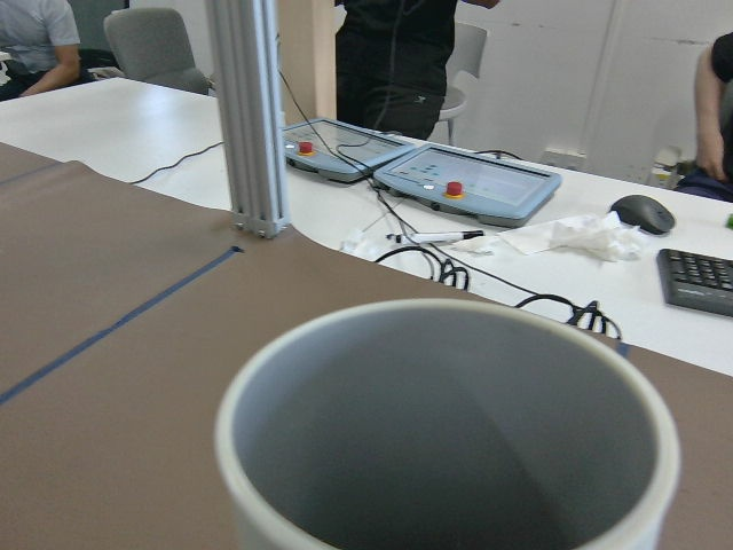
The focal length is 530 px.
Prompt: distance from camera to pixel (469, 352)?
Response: Approximately 14.0 centimetres

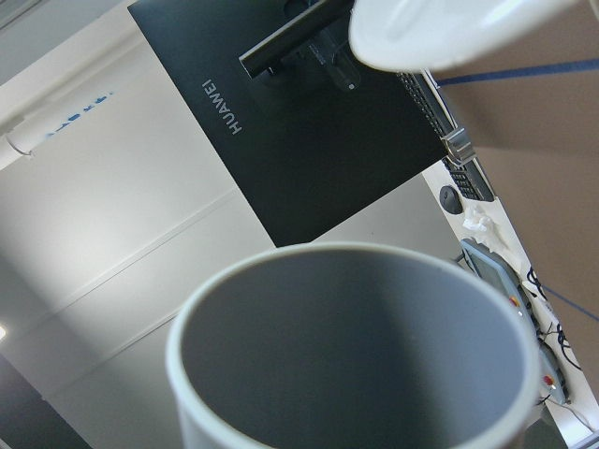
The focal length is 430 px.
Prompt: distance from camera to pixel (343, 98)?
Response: Approximately 70.6 centimetres

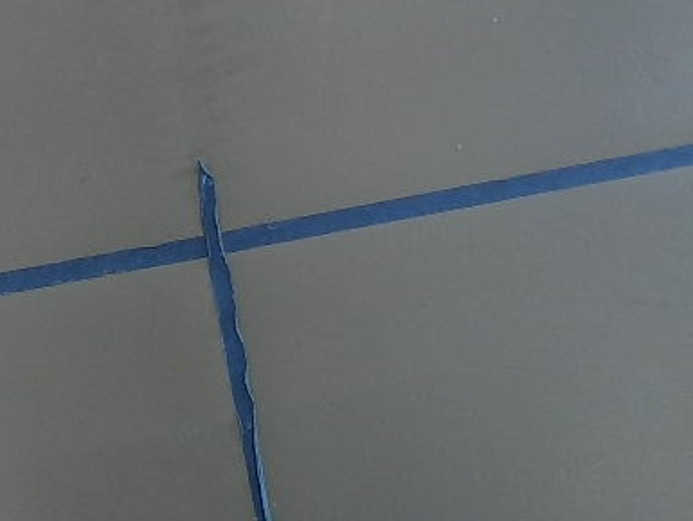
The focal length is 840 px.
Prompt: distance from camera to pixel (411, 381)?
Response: Approximately 39.1 centimetres

